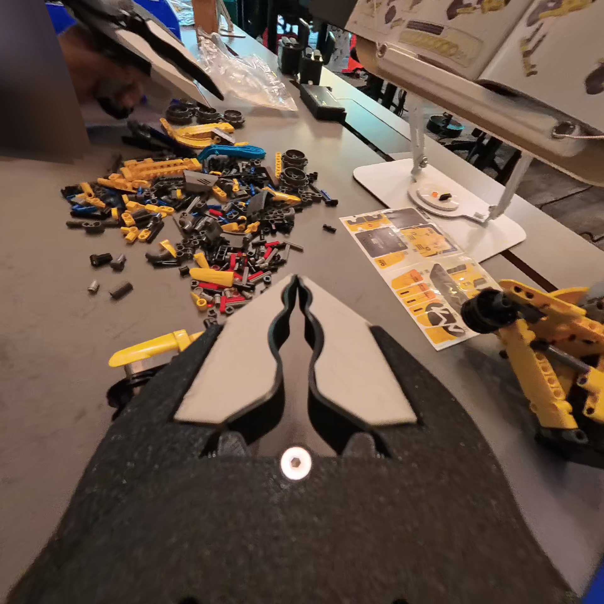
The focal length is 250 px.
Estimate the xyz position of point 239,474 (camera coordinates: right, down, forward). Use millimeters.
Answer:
(-12, 34, 50)

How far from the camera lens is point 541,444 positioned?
7.39 inches

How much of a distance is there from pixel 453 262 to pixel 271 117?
420mm

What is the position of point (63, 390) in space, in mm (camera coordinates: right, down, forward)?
(-154, 58, 164)

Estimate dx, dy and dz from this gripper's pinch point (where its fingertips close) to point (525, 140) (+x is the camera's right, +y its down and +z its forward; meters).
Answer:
(0.182, -0.118, 0.054)

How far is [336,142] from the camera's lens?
0.452 m

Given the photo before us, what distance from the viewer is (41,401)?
159 millimetres

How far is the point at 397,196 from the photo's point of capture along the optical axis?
1.205 feet

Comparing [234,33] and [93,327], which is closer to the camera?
[93,327]

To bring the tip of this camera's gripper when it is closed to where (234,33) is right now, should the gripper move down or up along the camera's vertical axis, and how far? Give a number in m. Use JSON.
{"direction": "up", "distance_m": 1.064}

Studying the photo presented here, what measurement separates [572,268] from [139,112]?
2.194 ft

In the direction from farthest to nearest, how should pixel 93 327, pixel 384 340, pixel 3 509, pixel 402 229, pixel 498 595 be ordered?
1. pixel 402 229
2. pixel 93 327
3. pixel 3 509
4. pixel 384 340
5. pixel 498 595

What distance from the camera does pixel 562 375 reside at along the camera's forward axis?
0.191 metres

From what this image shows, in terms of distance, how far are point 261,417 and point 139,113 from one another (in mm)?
533

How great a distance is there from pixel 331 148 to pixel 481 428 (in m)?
0.442

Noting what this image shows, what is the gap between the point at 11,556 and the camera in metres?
0.120

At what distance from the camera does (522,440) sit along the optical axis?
0.188 m

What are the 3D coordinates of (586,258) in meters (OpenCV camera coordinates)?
(0.389, -0.060, 0.347)

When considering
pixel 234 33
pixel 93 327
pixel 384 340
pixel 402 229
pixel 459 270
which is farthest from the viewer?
pixel 234 33

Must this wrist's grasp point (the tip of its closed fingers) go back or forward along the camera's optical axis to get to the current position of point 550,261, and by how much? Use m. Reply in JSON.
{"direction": "forward", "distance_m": 0.178}

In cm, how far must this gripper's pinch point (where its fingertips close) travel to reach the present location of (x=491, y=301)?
15.1

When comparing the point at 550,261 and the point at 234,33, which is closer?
the point at 550,261

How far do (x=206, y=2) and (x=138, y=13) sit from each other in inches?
21.89

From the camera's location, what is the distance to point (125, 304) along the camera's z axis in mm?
207

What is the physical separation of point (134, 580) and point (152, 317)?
0.632 feet

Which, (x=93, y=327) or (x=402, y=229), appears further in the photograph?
(x=402, y=229)

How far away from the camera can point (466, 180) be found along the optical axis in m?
0.435
